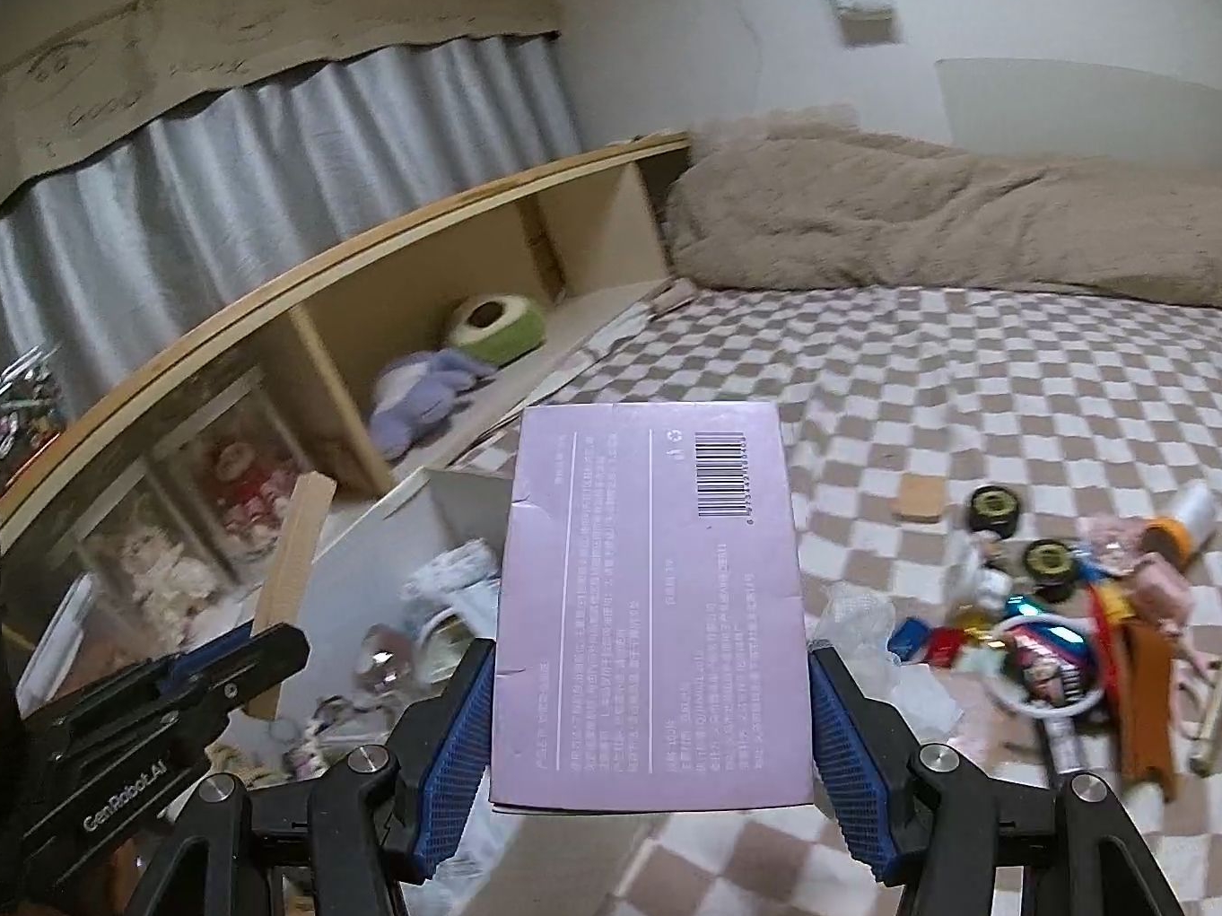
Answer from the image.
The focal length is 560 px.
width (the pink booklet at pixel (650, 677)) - 6.2 centimetres.
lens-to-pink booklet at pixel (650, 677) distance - 10.4 centimetres.
